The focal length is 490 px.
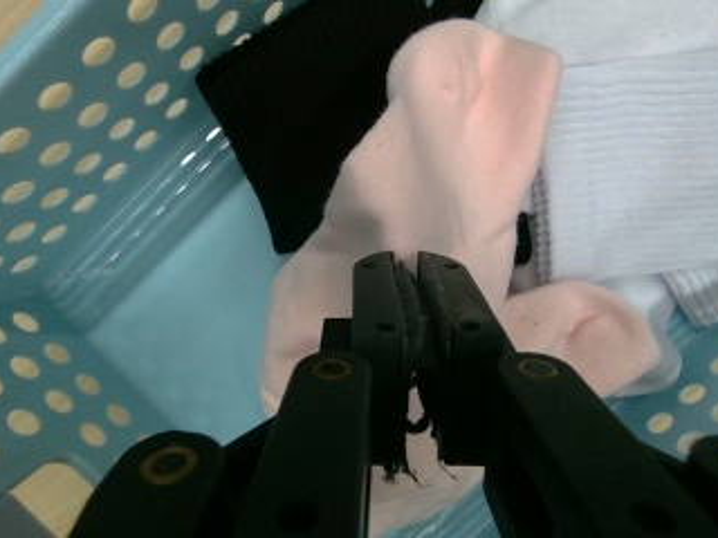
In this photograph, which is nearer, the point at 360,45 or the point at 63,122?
the point at 63,122

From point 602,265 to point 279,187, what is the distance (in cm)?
11.1

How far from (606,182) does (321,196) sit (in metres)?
0.09

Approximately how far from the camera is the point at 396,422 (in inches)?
3.12

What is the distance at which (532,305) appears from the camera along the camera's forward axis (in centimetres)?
15.9

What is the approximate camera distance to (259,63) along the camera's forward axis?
14.4cm

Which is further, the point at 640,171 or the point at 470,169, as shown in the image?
the point at 640,171

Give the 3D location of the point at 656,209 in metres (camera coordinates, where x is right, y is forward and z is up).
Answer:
(0.098, 0.159, 0.020)

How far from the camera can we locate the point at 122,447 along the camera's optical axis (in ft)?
0.53

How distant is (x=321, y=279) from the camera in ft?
0.45

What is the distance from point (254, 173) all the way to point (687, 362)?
0.560 ft

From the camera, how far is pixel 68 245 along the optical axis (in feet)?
0.58

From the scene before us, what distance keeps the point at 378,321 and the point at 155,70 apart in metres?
0.10

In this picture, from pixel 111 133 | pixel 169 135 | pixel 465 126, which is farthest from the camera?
pixel 169 135

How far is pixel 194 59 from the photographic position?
0.482 feet

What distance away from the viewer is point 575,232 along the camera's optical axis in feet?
0.52

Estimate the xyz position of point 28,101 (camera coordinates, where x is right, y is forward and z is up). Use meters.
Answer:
(-0.077, 0.112, 0.039)
